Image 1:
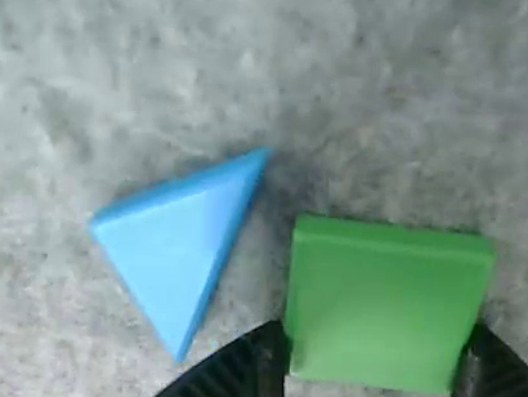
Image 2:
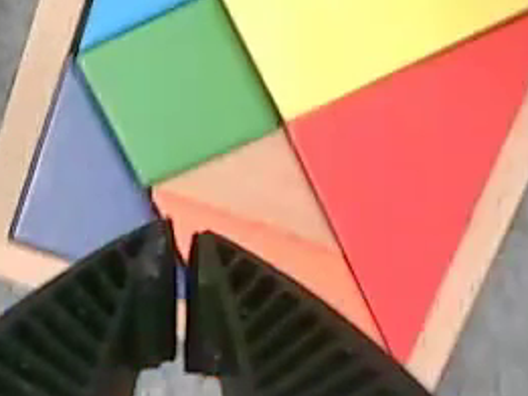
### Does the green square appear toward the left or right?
left

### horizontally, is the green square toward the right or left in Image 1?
right

